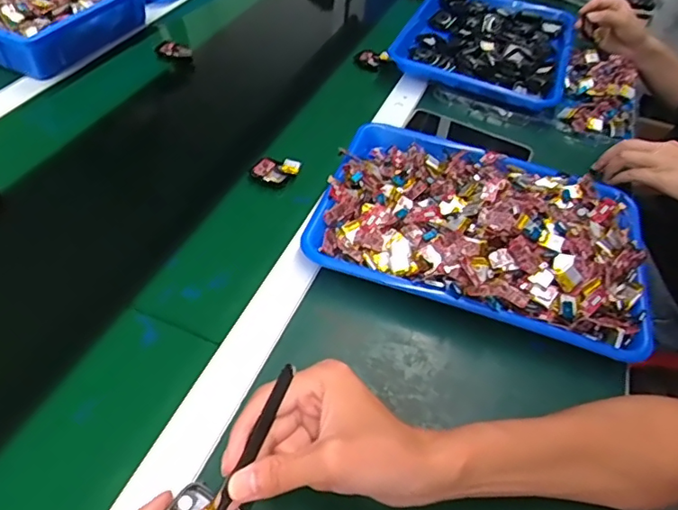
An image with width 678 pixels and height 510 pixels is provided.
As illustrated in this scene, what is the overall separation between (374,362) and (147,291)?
222 mm

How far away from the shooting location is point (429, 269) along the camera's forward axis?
0.513 meters

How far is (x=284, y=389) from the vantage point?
351 millimetres

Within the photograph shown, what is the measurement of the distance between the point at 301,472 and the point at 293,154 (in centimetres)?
40.2

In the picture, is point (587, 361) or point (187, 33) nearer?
point (587, 361)

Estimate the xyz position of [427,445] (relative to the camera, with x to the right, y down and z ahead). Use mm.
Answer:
(55, 120, 346)

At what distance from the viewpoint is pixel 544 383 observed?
19.02 inches

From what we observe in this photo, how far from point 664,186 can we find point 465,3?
0.498 metres

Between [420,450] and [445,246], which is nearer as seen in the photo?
[420,450]

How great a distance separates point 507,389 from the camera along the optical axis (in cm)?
47.7

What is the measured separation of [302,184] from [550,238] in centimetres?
27.0

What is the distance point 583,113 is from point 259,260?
0.514m

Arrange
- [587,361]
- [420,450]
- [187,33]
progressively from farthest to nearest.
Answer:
1. [187,33]
2. [587,361]
3. [420,450]

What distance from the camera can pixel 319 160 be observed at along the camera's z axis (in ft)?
2.073

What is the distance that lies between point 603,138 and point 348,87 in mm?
354

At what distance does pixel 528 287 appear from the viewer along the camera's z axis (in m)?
0.494

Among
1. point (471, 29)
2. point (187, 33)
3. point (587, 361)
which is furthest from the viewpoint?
point (187, 33)

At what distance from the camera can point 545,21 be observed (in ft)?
3.068

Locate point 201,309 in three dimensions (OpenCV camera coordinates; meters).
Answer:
(-0.125, 0.049, 0.496)

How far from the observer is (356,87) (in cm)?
78.5

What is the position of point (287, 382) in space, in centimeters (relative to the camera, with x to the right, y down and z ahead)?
(-3.3, 8.2, 35.2)

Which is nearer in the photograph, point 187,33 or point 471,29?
point 471,29

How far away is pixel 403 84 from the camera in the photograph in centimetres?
78.7
